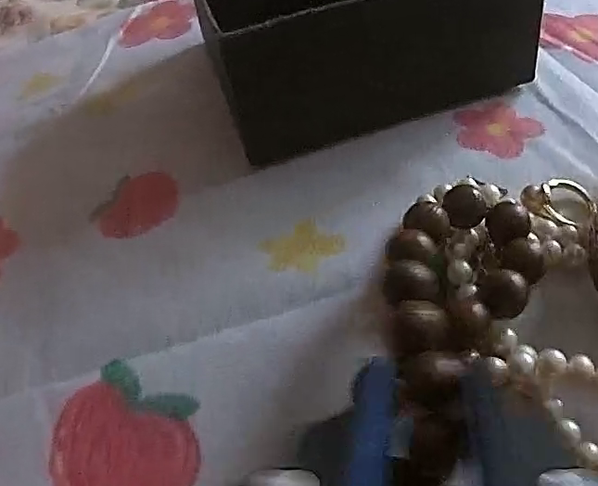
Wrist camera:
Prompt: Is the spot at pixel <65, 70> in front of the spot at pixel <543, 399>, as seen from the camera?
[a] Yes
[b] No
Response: b

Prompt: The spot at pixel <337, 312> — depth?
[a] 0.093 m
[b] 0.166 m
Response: b

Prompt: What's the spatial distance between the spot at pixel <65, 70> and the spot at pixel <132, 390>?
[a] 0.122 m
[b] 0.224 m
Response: b

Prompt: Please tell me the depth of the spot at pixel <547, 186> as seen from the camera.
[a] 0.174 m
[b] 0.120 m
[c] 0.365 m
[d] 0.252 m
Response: a

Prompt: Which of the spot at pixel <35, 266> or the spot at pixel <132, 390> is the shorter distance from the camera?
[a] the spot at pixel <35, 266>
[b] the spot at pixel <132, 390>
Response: b

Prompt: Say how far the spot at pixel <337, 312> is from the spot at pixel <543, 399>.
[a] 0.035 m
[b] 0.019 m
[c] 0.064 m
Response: c

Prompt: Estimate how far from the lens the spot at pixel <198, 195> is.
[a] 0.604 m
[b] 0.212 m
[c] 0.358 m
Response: b

